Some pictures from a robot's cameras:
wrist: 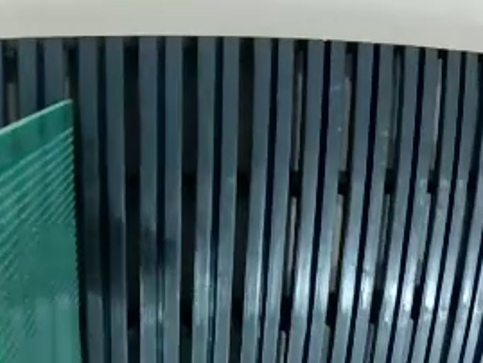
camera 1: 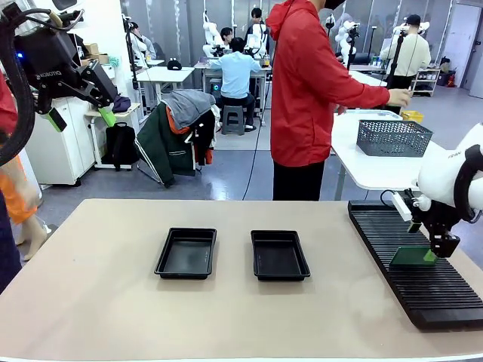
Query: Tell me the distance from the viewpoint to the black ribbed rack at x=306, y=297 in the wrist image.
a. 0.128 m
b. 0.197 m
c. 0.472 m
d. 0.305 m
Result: b.
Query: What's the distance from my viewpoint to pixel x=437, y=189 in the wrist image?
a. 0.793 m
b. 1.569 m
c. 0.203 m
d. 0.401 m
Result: c.
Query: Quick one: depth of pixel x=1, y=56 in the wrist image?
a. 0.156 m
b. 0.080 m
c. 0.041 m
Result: a.
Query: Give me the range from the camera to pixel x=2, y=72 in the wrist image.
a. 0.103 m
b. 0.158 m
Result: b.
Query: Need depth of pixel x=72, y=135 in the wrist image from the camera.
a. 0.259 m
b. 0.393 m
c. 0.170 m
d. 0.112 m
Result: c.
